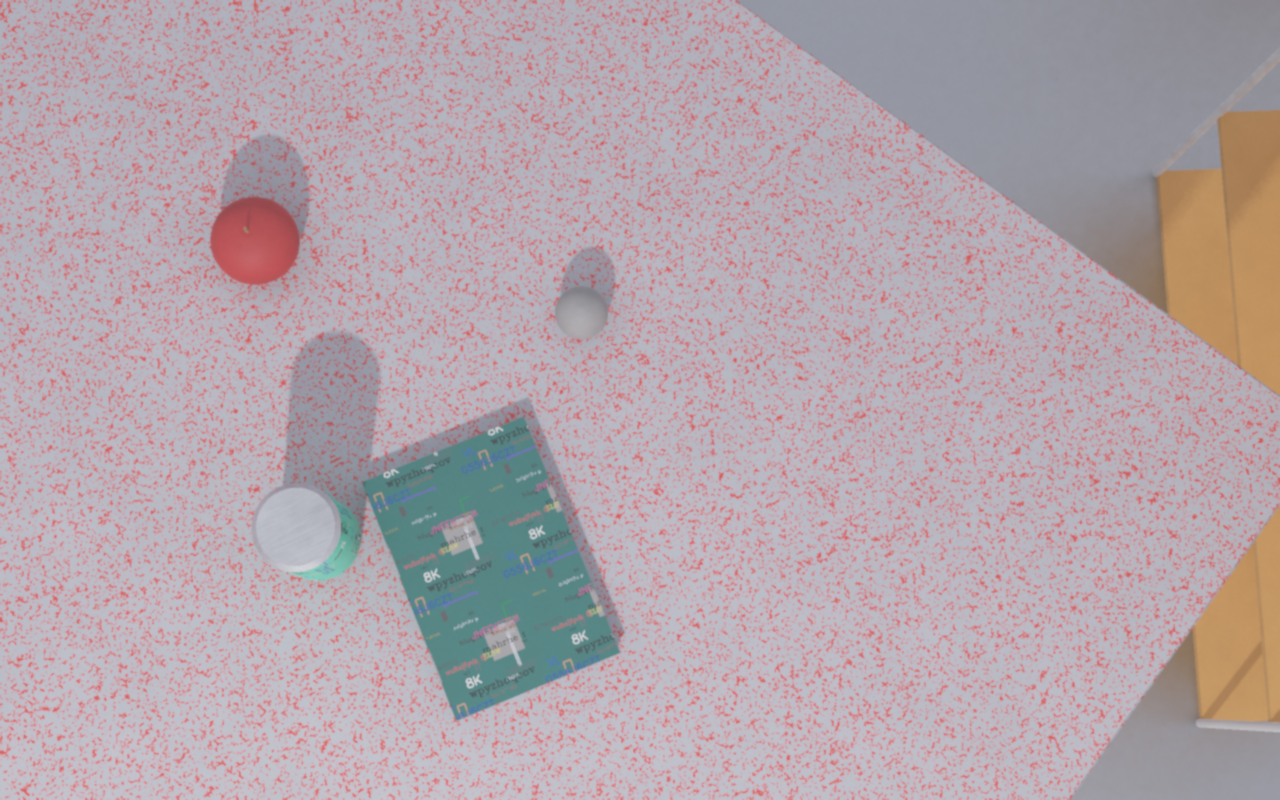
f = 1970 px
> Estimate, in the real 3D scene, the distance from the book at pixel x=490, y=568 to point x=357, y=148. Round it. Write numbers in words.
Thirty-six centimetres
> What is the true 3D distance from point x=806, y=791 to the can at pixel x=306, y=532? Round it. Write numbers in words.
Forty-four centimetres
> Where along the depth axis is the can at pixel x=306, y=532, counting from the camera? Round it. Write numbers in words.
One hundred forty-five centimetres
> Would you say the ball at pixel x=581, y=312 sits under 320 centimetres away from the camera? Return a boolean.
True
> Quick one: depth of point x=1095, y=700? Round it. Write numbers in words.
One hundred fifty-six centimetres
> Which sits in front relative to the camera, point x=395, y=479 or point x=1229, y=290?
Point x=395, y=479
